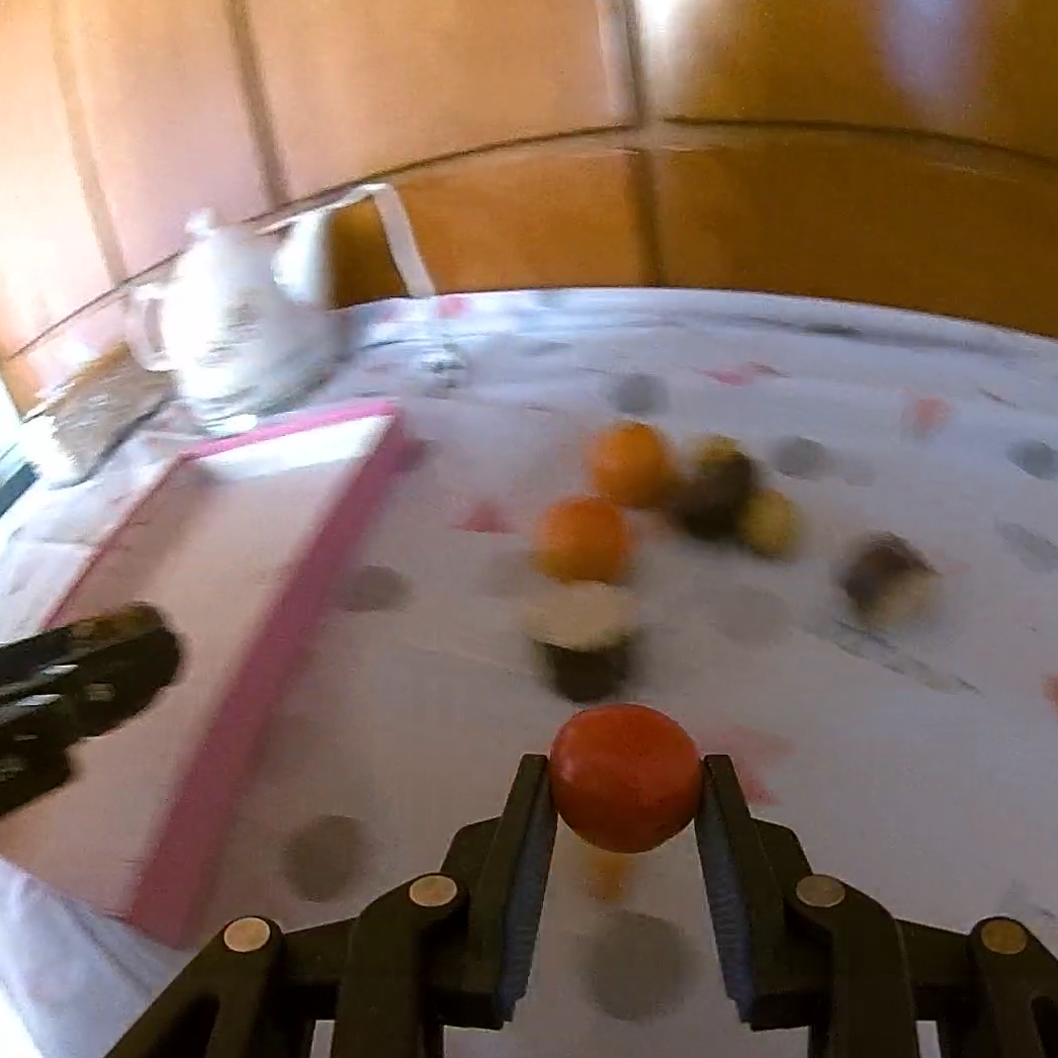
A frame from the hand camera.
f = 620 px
The red tomato @ (623, 769) width (centimeters)?
=> 2.8cm
Pick the nearer of the pink board @ (241, 541) and the red tomato @ (623, 769).
=> The red tomato
